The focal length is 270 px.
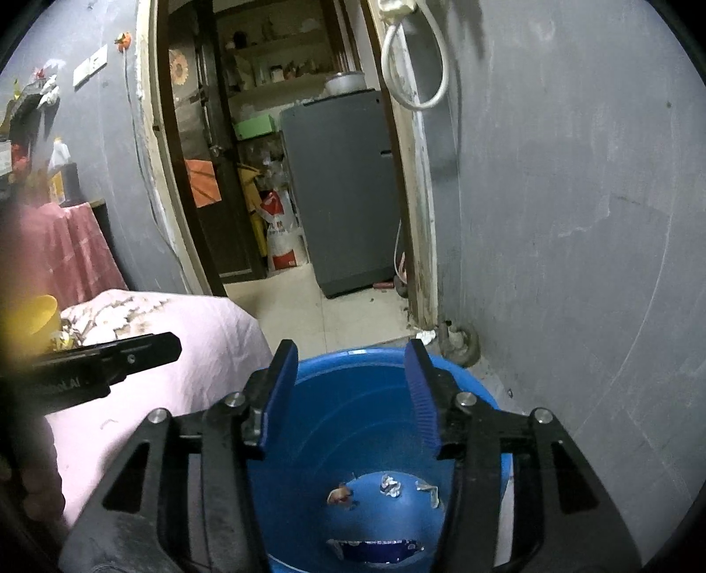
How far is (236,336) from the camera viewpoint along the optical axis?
32.2 cm

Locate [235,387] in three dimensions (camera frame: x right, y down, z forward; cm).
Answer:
(-13.1, 12.5, 28.0)

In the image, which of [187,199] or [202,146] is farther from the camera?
[202,146]

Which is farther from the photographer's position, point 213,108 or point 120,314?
point 213,108

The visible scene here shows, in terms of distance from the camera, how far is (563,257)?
0.370 metres

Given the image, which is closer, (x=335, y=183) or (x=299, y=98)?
(x=335, y=183)

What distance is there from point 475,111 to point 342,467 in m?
0.783

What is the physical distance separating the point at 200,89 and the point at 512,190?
5.312ft

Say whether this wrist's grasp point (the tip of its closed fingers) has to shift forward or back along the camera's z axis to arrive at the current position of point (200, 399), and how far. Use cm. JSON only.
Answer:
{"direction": "forward", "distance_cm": 9.0}

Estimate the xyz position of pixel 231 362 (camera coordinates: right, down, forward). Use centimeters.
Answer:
(-13.9, 9.8, 29.3)

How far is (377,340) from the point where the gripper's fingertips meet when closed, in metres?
0.840

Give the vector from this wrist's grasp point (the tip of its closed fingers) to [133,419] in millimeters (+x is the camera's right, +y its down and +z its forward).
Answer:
(-192, 87, 31)

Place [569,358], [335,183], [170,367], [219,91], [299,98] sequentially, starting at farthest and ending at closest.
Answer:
[299,98], [219,91], [335,183], [569,358], [170,367]

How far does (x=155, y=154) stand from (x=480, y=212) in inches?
35.67

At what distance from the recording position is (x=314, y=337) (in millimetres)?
1034

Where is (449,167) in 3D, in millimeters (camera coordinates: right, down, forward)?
(283, -315, 675)

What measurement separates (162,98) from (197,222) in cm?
44.2

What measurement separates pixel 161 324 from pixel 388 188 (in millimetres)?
984

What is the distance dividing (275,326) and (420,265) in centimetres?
67.8

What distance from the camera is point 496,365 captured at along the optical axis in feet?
2.240

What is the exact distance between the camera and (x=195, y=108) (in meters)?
1.135

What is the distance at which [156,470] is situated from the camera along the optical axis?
0.140 feet

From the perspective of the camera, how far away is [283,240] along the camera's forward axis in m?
1.605

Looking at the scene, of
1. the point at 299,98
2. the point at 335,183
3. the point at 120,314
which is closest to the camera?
the point at 120,314

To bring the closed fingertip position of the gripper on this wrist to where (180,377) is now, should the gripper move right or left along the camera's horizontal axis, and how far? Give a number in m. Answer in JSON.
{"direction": "left", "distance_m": 0.166}

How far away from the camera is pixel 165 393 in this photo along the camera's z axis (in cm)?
19.4

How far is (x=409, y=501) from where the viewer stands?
318mm
